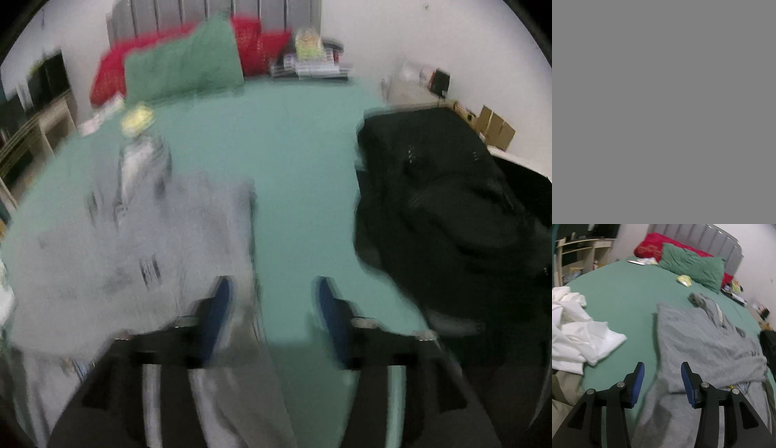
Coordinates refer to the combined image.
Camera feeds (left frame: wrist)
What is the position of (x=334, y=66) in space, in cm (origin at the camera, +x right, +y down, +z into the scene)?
(26.0, -71.4, 69.8)

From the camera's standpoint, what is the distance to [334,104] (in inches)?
21.22

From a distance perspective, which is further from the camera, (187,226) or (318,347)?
(187,226)

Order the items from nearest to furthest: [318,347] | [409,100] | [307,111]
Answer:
[318,347] < [307,111] < [409,100]

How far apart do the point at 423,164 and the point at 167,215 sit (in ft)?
1.173

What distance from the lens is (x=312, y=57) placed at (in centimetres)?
70.2

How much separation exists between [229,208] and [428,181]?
25.3 cm

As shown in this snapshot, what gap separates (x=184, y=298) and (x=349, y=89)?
859 mm

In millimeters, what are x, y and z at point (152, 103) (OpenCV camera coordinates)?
(-502, -511, 644)

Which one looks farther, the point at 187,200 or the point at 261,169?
the point at 261,169

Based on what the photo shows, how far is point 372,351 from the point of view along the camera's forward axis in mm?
63

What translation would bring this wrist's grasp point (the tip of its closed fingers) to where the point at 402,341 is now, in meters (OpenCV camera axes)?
(0.050, 0.009, -0.064)

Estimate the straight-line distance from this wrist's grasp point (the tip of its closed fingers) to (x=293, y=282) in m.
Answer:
0.096

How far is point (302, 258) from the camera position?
23.9 cm

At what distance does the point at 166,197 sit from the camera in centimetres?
29.4

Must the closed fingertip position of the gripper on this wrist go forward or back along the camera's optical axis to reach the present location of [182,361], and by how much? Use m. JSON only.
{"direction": "back", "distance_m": 0.073}

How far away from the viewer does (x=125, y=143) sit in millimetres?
448

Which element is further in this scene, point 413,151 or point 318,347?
point 413,151

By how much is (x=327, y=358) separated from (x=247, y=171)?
0.964 feet

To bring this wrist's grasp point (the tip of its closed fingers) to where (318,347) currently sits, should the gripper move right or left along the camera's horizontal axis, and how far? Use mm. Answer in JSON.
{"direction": "right", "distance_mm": 40}

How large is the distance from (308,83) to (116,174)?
2.442 ft

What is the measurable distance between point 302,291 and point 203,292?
10.4 cm

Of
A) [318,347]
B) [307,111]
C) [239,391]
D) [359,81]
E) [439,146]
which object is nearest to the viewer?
[239,391]

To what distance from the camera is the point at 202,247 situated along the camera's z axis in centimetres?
23.8

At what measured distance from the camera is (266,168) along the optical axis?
1.132 ft

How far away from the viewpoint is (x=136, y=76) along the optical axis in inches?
23.81

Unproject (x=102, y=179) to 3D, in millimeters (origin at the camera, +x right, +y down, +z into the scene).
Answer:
(-397, -114, 355)
